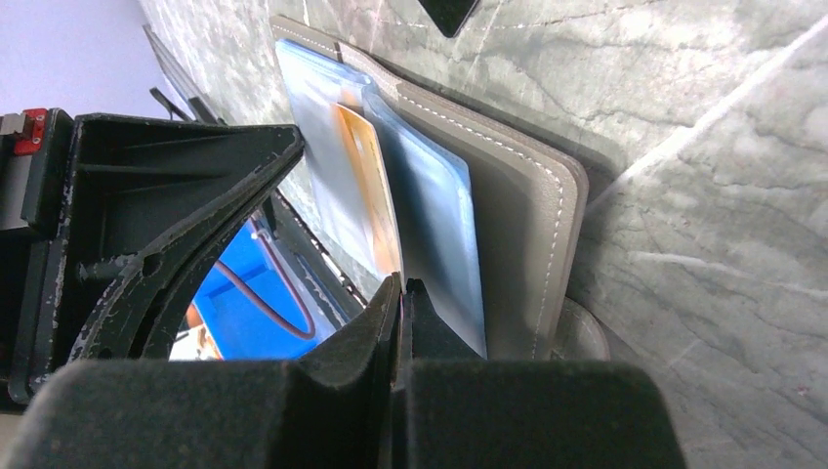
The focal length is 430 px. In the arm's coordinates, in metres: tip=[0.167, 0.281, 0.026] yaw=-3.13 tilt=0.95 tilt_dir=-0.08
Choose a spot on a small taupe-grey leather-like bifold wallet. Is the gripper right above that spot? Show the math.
Small taupe-grey leather-like bifold wallet: pixel (530, 190)
Going straight down, the gripper lands at: (442, 264)
Gap right in the picture: about 0.034 m
Gap up in the picture: about 0.060 m
Picture right, in the arm's axes = (cos(yaw), sin(yaw)) = (cos(-3.13), sin(-3.13)) = (-1.000, -0.012)
Picture up, in the arm's axes = (-sin(yaw), cos(yaw)) = (0.012, -1.000)
Move = gap right * picture right + gap up * picture up = 0.034 * (-1.000, -0.012) + 0.060 * (0.012, -1.000) = (-0.033, -0.060) m
Goal = tip + move = (0.167, 0.281) + (-0.033, -0.060) = (0.134, 0.221) m
Length of the move = sqrt((-0.033)^2 + (-0.060)^2) = 0.068 m
Lined up (within 0.02 m)? 0.068 >= 0.02, so no
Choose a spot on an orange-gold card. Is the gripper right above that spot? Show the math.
Orange-gold card: pixel (357, 132)
Going straight down, the gripper lands at: (442, 264)
Gap right in the picture: about -0.030 m
Gap up in the picture: about 0.045 m
Picture right, in the arm's axes = (cos(yaw), sin(yaw)) = (cos(-3.13), sin(-3.13)) = (-1.000, -0.012)
Picture up, in the arm's axes = (-sin(yaw), cos(yaw)) = (0.012, -1.000)
Move = gap right * picture right + gap up * picture up = -0.030 * (-1.000, -0.012) + 0.045 * (0.012, -1.000) = (0.031, -0.045) m
Goal = tip + move = (0.167, 0.281) + (0.031, -0.045) = (0.198, 0.236) m
Length of the move = sqrt(0.031^2 + (-0.045)^2) = 0.055 m
Lined up (within 0.02 m)? 0.055 >= 0.02, so no
